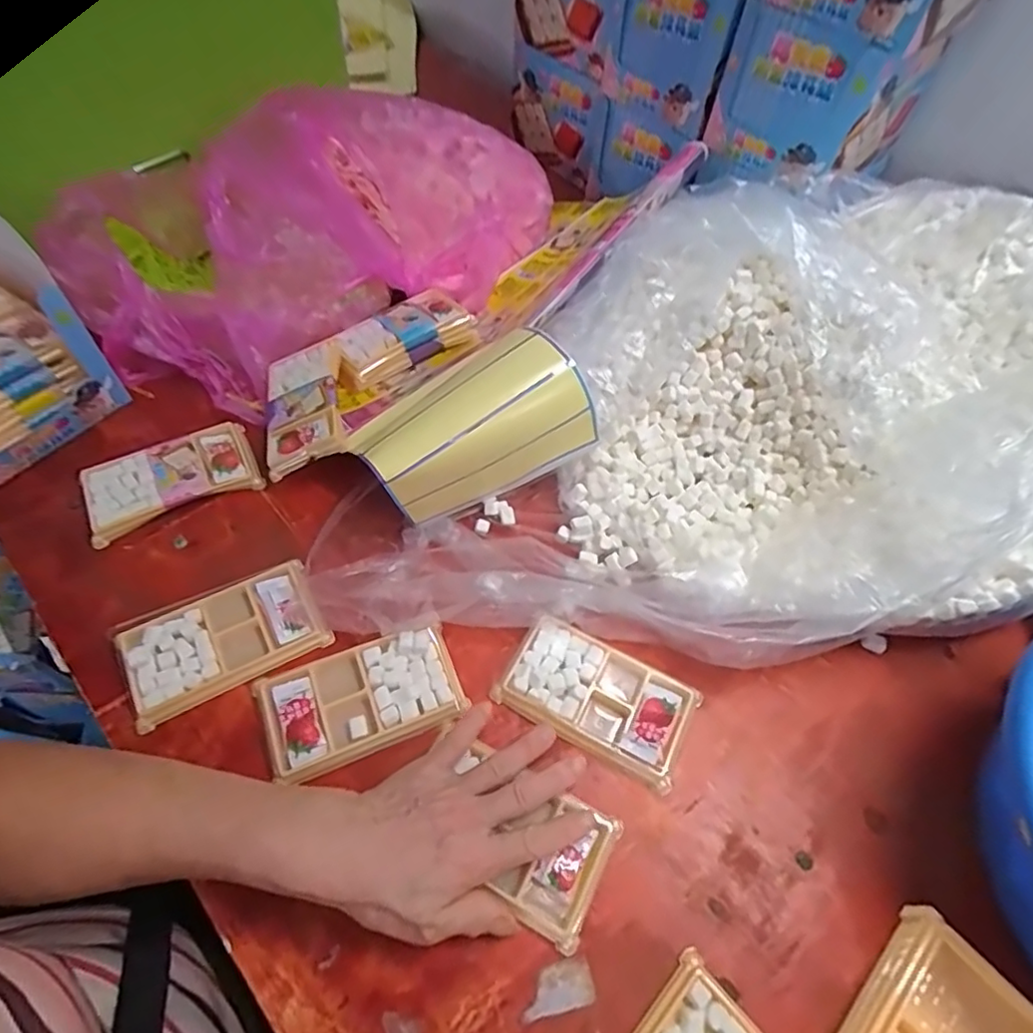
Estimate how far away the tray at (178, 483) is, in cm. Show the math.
Edges: (86, 512), (251, 449)
Physical size ≈ 15.3 cm
Size in pixels = sqrt((251 - 86)^2 + (512 - 449)^2) = 177 px
Focal length ≈ 600 px
Depth = focal length * physical size / size in pixels = 600 * 15.3 / 177 = 51.9 cm
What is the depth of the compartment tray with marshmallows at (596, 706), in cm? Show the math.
Edges: (517, 651), (680, 743)
Physical size ≈ 13.7 cm
Size in pixels = sqrt((680 - 517)^2 + (743 - 651)^2) = 187 px
Depth = focal length * physical size / size in pixels = 600 * 13.7 / 187 = 44.0 cm
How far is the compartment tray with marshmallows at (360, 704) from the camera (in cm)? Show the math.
Edges: (265, 736), (454, 671)
Physical size ≈ 14.3 cm
Size in pixels = sqrt((454 - 265)^2 + (736 - 671)^2) = 200 px
Depth = focal length * physical size / size in pixels = 600 * 14.3 / 200 = 42.9 cm
